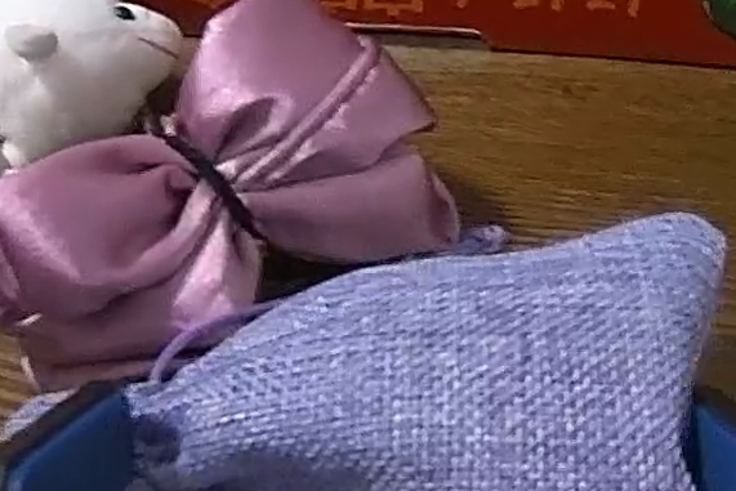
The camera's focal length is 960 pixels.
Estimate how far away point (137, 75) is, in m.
0.267
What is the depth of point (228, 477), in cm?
12.5
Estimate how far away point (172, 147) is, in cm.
19.4
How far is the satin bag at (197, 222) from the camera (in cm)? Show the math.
Real span ~ 10.0 cm
Opposite edges: (17, 343), (409, 81)
Span in the image = sqrt((409 - 17)**2 + (343 - 81)**2) = 471 px
Distance from the camera = focal length * real span / span in the image = 960 * 10.0 / 471 = 20.4 cm
